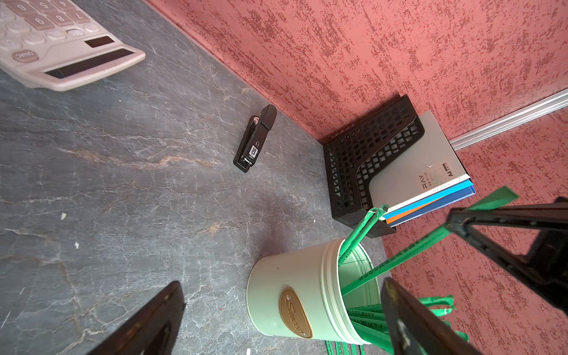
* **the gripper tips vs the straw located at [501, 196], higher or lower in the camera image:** lower
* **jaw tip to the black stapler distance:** 33.9 cm
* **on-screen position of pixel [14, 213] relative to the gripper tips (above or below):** above
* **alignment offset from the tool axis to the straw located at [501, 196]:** right 17.7 cm, then up 0.2 cm
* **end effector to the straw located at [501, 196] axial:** 7.3 cm
